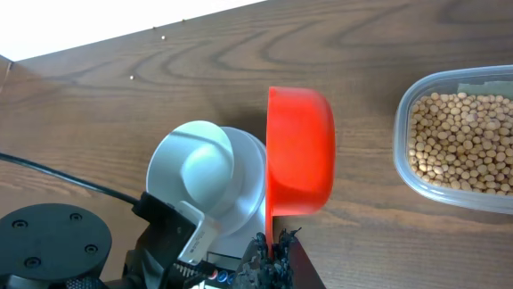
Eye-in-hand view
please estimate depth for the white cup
37.5 cm.

